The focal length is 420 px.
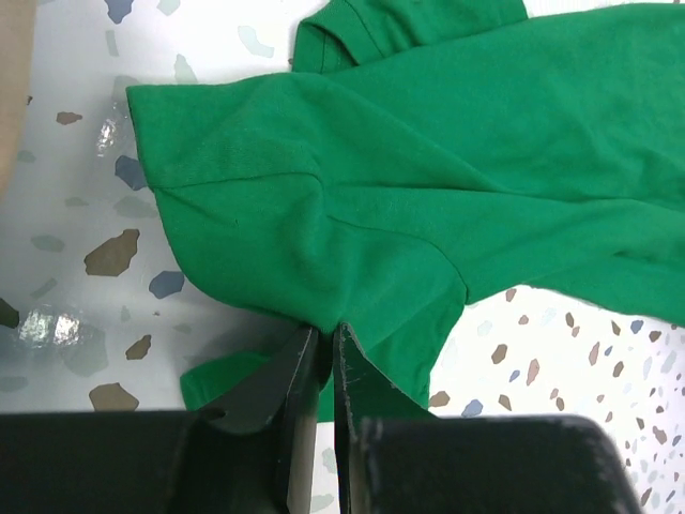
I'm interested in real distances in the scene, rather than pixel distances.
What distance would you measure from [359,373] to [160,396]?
0.454 feet

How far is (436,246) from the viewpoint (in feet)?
0.78

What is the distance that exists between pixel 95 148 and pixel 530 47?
0.818 feet

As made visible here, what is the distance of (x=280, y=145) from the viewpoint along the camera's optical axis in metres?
0.18

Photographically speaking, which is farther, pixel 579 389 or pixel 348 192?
pixel 579 389

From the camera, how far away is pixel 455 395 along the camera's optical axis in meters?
0.27

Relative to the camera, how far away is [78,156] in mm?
171

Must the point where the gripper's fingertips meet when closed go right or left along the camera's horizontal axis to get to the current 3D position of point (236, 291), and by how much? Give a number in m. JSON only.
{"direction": "left", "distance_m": 0.039}

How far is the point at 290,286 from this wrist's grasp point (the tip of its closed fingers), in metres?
0.04

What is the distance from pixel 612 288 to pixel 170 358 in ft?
1.04

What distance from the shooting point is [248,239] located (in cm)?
17.6

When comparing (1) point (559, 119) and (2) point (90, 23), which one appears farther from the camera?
(1) point (559, 119)

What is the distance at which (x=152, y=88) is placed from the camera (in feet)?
0.54

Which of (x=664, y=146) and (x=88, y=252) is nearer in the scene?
(x=88, y=252)

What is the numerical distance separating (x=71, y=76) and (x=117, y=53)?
21 mm

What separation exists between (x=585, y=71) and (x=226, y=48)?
9.55 inches

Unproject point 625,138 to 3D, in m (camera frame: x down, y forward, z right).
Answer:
(-0.091, 0.308, 0.206)

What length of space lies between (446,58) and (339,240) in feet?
0.40

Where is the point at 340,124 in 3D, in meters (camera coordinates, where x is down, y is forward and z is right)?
(-0.067, 0.207, -0.004)

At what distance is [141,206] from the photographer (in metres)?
0.18

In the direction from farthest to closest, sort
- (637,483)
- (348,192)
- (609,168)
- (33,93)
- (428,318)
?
(637,483) → (609,168) → (428,318) → (348,192) → (33,93)

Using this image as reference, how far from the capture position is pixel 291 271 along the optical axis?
0.18 m

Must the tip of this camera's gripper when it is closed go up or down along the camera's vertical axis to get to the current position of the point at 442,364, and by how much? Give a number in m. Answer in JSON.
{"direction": "down", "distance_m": 0.042}

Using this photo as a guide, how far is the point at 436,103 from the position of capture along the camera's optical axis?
23.4 cm

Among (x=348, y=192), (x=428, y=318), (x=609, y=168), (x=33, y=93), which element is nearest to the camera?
(x=33, y=93)

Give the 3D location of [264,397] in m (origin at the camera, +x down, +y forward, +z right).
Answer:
(0.027, 0.081, -0.016)

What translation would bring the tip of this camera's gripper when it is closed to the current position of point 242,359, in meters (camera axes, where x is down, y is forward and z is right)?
(0.023, 0.053, -0.043)
